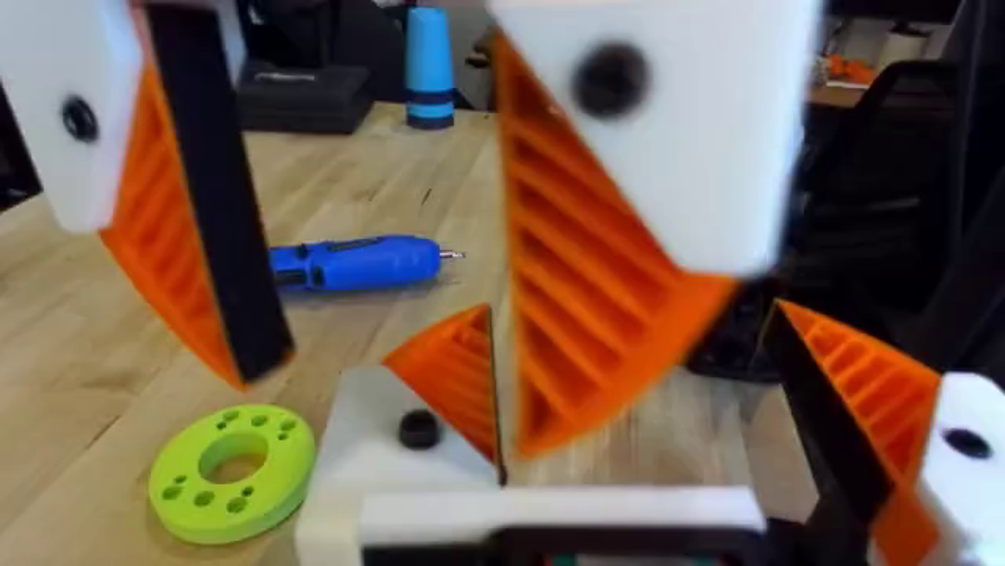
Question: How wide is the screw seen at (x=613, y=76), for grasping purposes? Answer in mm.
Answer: 11

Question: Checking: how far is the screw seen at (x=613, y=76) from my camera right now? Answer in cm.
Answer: 8.8

